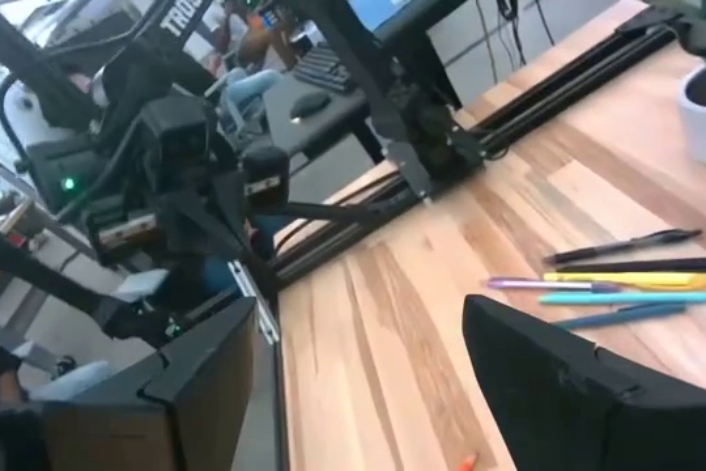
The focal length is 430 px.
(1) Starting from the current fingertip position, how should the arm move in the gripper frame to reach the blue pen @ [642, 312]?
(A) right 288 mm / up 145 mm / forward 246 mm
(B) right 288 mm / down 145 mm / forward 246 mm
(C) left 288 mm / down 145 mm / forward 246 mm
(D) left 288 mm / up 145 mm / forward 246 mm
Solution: B
